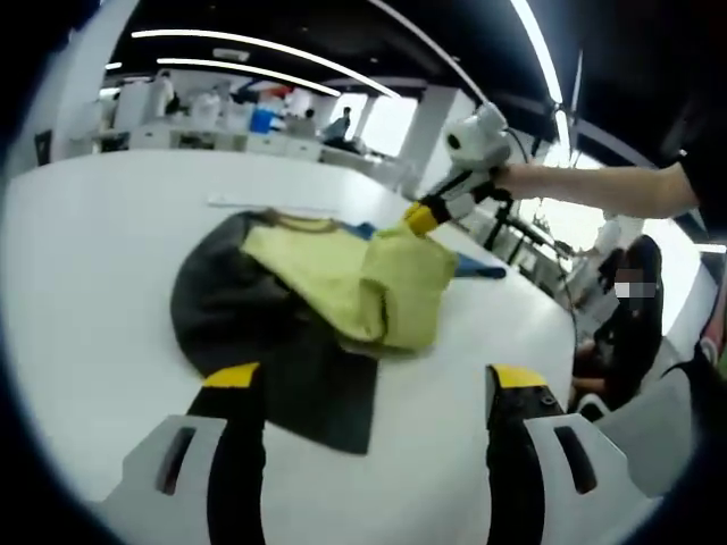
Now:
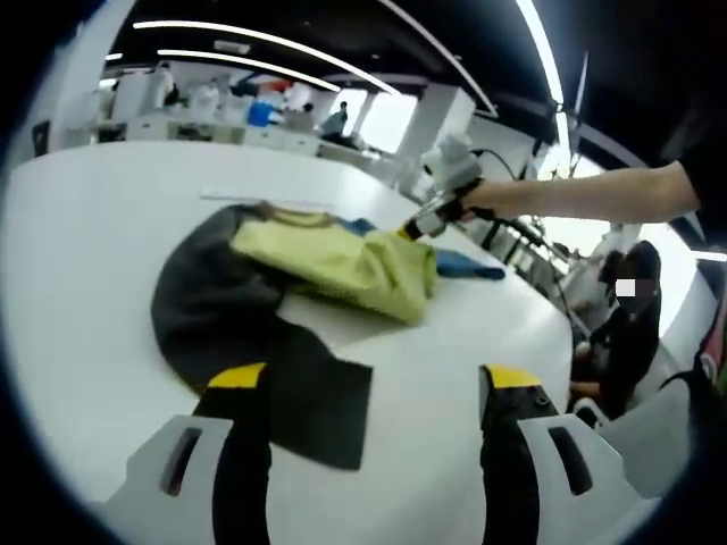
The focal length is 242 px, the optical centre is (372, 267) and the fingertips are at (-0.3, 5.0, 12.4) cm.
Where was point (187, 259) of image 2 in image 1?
[201, 263]
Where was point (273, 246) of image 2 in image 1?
[281, 251]
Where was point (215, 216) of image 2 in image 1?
[225, 223]
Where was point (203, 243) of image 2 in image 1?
[216, 248]
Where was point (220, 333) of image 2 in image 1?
[236, 331]
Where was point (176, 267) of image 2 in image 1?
[191, 271]
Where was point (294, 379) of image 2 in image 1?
[304, 372]
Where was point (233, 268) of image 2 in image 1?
[245, 271]
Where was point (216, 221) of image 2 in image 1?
[226, 228]
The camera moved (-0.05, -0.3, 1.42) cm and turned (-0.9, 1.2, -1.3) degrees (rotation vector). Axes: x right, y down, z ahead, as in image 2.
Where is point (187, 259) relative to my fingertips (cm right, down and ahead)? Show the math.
Match in image 1: (201, 263)
Lens distortion: too large to triangulate
Depth by eye ≈ 17.4 cm
Right of the camera ≈ -17.0 cm
Down from the camera ≈ -0.8 cm
From the fingertips = (right, down, depth) - fingertips = (-17.0, -0.8, 17.4) - (-0.3, 5.0, 12.4) = (-16.7, -5.8, 5.0) cm
Between the fingers? no
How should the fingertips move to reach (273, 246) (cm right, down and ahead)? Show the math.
Match in image 1: (281, 251)
Lens distortion: small
Without the rotation = (281, 251) rotated by (0.9, -1.2, 1.3) degrees = (275, 245)
Shift in x = 275 - 273 = 2 px, too small to triangulate
Depth by eye ≈ 25.8 cm
Right of the camera ≈ -11.3 cm
Down from the camera ≈ -2.4 cm
From the fingertips = (right, down, depth) - fingertips = (-11.3, -2.4, 25.8) - (-0.3, 5.0, 12.4) = (-11.0, -7.4, 13.4) cm
Between the fingers? no
